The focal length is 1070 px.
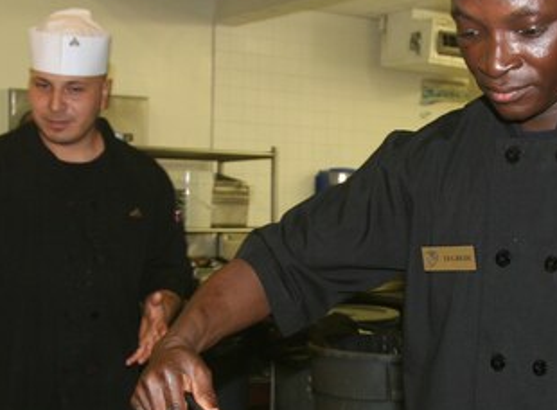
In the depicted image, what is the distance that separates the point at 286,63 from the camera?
25.6ft

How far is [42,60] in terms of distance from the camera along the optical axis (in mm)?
3103

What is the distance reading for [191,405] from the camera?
165cm

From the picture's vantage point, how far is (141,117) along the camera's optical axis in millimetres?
7116

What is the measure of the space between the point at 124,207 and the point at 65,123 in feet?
0.95

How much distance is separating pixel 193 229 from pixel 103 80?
361cm

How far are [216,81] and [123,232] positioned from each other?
457 cm

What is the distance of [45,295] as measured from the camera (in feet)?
9.62

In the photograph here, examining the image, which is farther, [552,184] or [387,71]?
[387,71]

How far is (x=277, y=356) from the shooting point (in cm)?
544

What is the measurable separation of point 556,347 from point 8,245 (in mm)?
1789

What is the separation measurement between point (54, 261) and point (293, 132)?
194 inches

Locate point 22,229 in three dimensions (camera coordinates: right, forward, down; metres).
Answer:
(-0.71, 2.98, 0.07)

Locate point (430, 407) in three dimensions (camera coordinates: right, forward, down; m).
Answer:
(0.25, 1.76, 0.33)

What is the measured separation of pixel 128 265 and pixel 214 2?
479 centimetres

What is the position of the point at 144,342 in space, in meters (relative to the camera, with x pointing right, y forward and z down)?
(-0.29, 2.35, 0.30)

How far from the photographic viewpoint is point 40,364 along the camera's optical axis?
289 centimetres

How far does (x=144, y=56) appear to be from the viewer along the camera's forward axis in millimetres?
7316

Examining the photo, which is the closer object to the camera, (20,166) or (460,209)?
(460,209)

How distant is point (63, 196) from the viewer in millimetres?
3039

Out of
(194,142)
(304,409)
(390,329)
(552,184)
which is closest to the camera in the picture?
(552,184)

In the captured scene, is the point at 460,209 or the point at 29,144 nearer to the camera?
the point at 460,209

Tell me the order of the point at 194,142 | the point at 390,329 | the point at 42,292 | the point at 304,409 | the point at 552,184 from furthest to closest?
1. the point at 194,142
2. the point at 304,409
3. the point at 390,329
4. the point at 42,292
5. the point at 552,184
